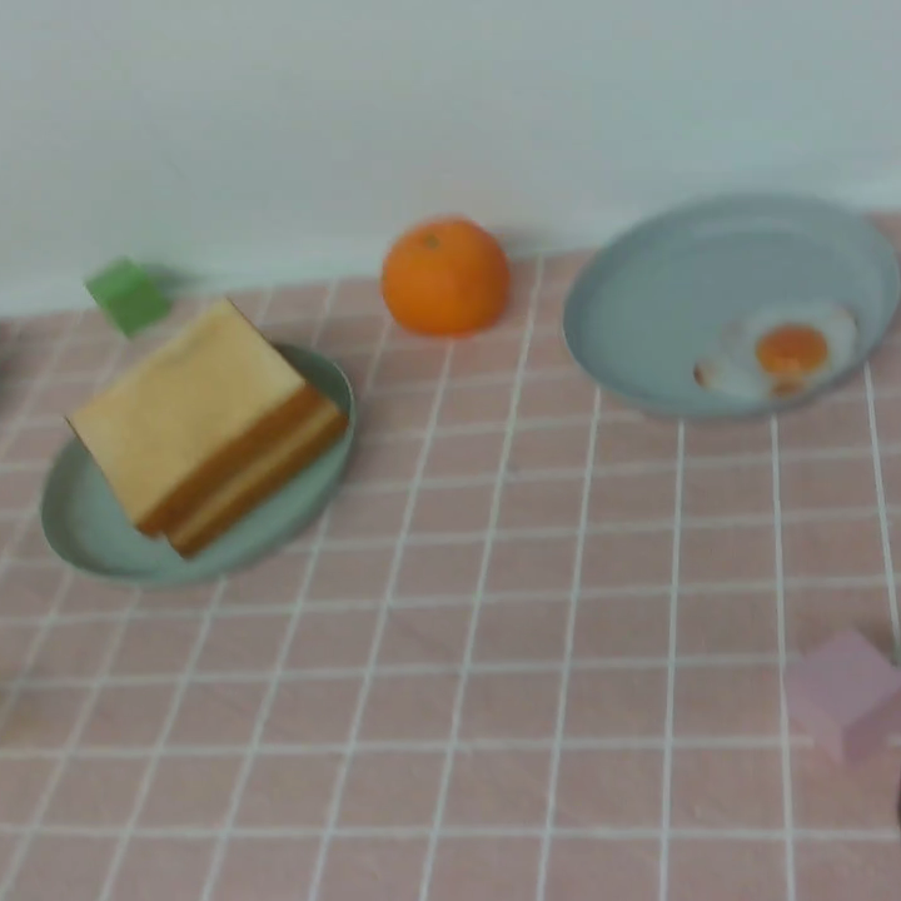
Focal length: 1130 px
(1) Hooking the green block at (x=125, y=292) and towing it rightward across the picture would take it which way, toward the centre or away from the centre? Answer in JSON.
Solution: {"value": "toward the centre"}
(2) Turning the image 90 degrees counterclockwise, in which half would the grey dish at (x=742, y=254) land, bottom or top? Answer in JSON.
Solution: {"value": "top"}
(3) Sweeping upward from the bottom border of the picture, would the pink cube at (x=847, y=692) be reached before the fried egg at (x=787, y=346)? Answer in JSON.
Solution: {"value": "yes"}
(4) To slide the green block at (x=125, y=292) toward the pink cube at (x=847, y=692), which way should I push it, left or right, from the camera's view? Answer in JSON.
Solution: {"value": "right"}
